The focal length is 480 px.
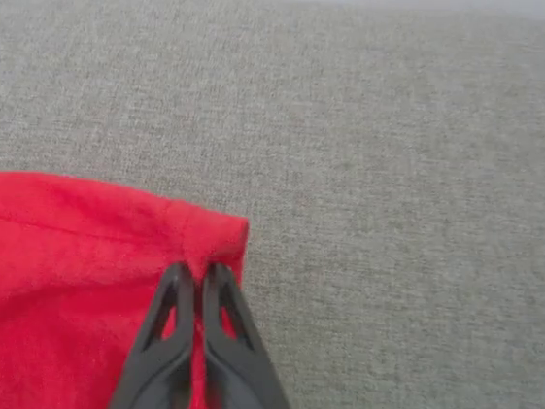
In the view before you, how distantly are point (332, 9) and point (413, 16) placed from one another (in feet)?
0.140

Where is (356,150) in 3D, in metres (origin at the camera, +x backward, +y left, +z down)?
(-0.208, -0.034, -0.022)

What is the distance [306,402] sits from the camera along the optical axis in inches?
5.94

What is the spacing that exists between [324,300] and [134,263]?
6.7cm

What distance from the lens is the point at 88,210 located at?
0.155 m

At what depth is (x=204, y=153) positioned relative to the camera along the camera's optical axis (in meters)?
0.197

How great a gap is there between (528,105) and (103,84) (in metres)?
0.196

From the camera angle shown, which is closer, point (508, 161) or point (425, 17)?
point (508, 161)

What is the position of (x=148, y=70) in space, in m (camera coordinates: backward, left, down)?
(-0.221, 0.059, -0.063)

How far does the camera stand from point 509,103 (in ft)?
0.778

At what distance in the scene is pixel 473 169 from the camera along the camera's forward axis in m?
0.211

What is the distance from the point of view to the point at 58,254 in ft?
0.488

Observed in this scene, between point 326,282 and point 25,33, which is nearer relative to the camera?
point 326,282

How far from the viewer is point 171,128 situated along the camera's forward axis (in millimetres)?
202

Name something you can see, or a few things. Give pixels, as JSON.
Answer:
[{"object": "red hem", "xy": [216, 236]}]

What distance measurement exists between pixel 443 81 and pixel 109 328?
18.9 cm

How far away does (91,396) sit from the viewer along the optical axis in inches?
5.30

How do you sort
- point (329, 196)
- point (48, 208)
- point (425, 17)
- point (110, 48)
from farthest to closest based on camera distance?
point (425, 17) → point (110, 48) → point (329, 196) → point (48, 208)
